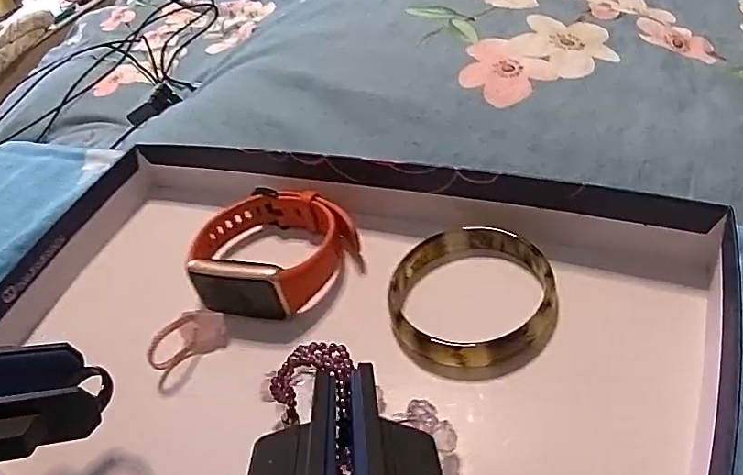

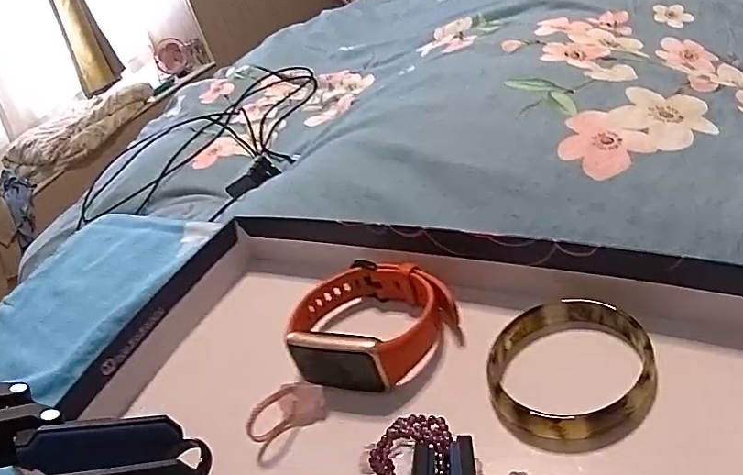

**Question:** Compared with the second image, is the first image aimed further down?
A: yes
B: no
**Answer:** A: yes

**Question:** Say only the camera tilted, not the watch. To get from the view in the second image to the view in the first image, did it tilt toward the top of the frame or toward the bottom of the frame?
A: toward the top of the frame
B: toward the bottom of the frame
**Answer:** B: toward the bottom of the frame

